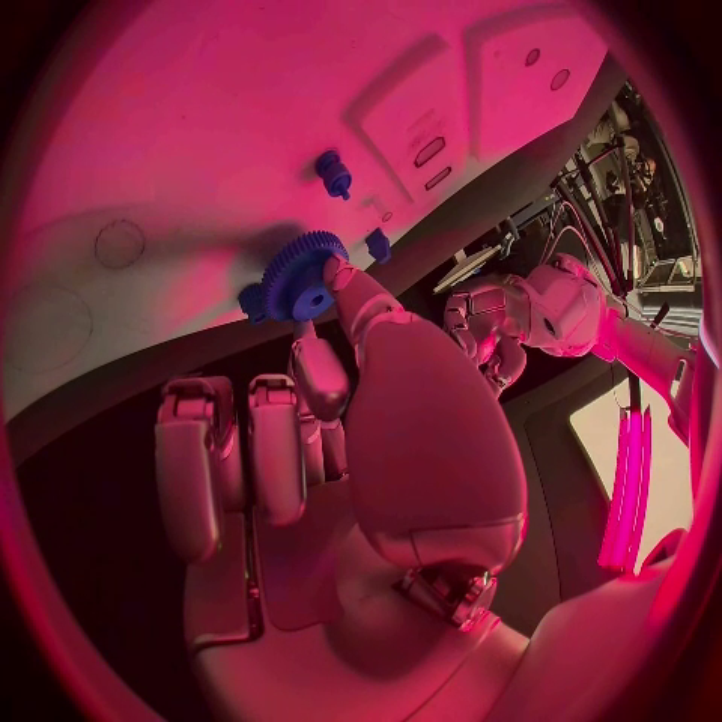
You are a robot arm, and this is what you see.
[request] Of point (300, 200) and point (444, 214), is the latter farther from the camera? Return a boolean.
[reply] true
[request] Depth reading at point (400, 188)? Reply in plain English.
[reply] The photo places point (400, 188) at a depth of 13.7 cm.
[request] What distance separates point (513, 188) from the camera? Reply in plain English.
[reply] The range from the camera to point (513, 188) is 23.9 cm.
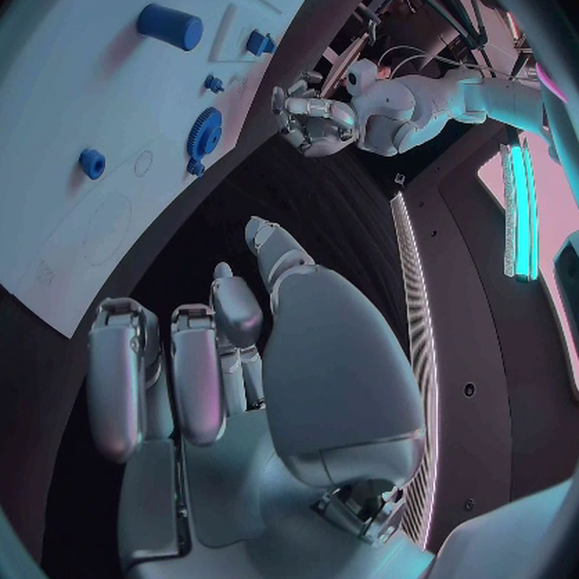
[request] Of point (376, 273) and point (344, 262), is the latter farther from the camera? Return a boolean.
[reply] false
[request] Depth reading at point (122, 241)? Reply in plain English.
[reply] The photo places point (122, 241) at a depth of 15.4 cm.
[request] What distance separates point (166, 139) from the camera? Reply in plain English.
[reply] The range from the camera to point (166, 139) is 14.3 cm.
